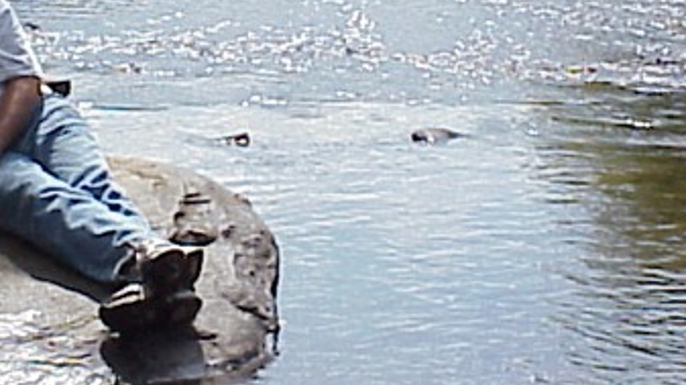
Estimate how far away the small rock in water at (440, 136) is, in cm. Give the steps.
Edges: (410, 136), (463, 136)
Real span ≈ 23.2 cm
Apparent span = 463 − 410 = 53 px
Focal length ≈ 2140 px
Distance = focal length × real span / apparent span = 2140 × 23.2 / 53 = 936.8 cm
